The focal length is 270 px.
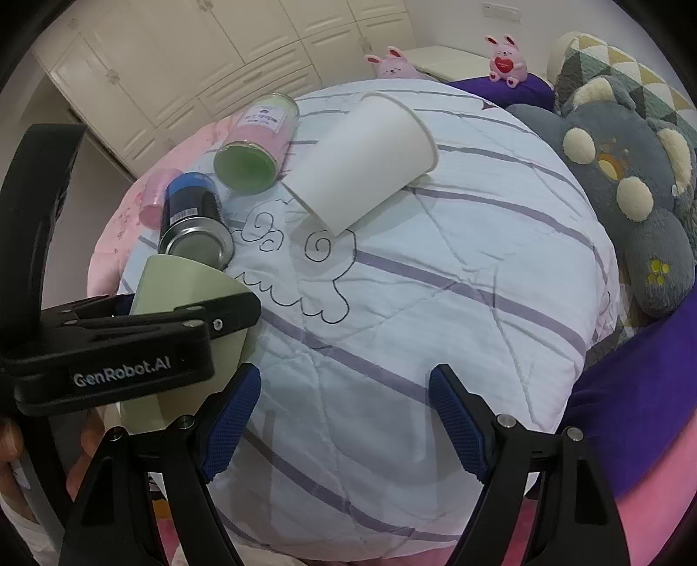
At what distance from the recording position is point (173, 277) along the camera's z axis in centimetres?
11.2

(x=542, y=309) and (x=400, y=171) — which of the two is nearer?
(x=542, y=309)

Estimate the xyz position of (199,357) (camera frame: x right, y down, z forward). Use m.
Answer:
(-0.048, 0.020, 0.080)

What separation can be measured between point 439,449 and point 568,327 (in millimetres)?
90

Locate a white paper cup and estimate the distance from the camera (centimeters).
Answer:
(366, 160), 13.8 centimeters

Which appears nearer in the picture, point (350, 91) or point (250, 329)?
point (250, 329)

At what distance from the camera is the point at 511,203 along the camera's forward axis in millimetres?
143

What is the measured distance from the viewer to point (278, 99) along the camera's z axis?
244mm

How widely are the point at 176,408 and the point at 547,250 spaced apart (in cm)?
22.5

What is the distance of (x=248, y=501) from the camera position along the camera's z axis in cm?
11.1

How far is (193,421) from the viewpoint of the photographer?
0.231ft

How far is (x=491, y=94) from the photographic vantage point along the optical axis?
45.4 cm

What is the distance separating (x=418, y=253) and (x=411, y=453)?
0.352 feet

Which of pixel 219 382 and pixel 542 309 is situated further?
pixel 219 382

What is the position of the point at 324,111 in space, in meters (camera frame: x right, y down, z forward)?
(-0.024, -0.245, 0.291)

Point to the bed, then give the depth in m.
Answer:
(435,304), 0.133 m

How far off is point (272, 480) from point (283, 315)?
98mm

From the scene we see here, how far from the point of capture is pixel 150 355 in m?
0.068

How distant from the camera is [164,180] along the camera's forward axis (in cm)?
27.0
